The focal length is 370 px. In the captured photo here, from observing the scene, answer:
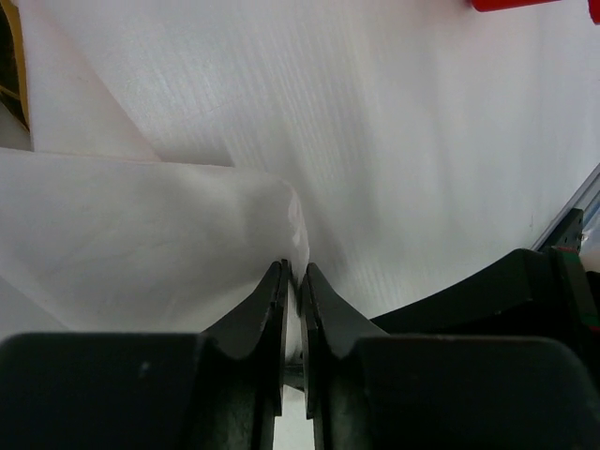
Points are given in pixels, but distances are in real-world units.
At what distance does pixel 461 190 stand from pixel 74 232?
24.3cm

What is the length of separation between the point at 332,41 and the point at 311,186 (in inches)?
2.63

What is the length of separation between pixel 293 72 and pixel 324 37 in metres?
0.02

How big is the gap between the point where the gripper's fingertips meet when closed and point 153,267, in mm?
54

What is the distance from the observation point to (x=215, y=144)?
0.472 ft

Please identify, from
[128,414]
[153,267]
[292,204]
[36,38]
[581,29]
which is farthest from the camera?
[581,29]

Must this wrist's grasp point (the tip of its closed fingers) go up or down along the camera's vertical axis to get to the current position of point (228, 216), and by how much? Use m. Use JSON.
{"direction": "up", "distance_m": 0.023}

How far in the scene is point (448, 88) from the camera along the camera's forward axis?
230 millimetres

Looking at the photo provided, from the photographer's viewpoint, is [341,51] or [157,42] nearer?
[157,42]

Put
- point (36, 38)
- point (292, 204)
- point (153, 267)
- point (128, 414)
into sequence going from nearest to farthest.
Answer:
point (128, 414), point (36, 38), point (153, 267), point (292, 204)

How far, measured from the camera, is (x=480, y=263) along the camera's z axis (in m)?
0.31

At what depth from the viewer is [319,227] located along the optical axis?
0.19 m

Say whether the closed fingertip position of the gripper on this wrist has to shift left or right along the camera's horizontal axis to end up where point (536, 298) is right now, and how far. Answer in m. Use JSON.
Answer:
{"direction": "right", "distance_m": 0.079}

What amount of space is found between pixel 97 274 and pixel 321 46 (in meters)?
0.13

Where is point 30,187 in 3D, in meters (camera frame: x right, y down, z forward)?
(-0.082, -0.012, 0.111)

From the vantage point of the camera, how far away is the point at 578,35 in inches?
13.21

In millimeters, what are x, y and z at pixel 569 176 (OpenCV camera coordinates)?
(299, -56, 405)

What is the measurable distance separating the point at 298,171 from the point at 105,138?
8.2 centimetres

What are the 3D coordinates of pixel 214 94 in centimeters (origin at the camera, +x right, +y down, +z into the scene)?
(-3.3, -5.0, 13.9)

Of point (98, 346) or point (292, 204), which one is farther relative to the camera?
point (292, 204)

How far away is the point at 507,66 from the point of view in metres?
0.27

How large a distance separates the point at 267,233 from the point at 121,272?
6.0cm

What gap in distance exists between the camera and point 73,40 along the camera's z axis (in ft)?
0.36

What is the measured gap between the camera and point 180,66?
0.425 ft

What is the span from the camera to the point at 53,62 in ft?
0.35

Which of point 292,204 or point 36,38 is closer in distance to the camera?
point 36,38

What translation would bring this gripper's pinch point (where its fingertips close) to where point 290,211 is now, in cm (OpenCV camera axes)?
(-0.1, -2.5, 1.7)
